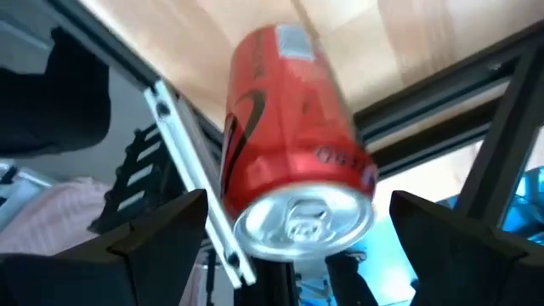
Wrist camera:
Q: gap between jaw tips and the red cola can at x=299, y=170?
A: Looks like 29 mm.
